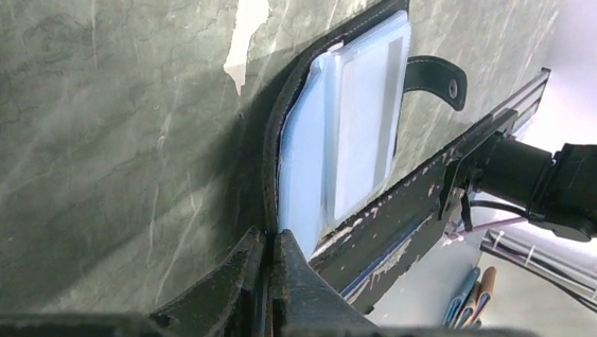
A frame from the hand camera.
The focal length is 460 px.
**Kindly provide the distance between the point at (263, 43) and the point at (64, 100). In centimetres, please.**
7.3 cm

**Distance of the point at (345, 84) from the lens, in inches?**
7.7 in

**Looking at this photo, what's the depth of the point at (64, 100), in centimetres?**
11.1 cm

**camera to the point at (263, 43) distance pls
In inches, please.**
6.4 in

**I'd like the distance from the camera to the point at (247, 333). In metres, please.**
0.084 m

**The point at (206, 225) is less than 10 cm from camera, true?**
No

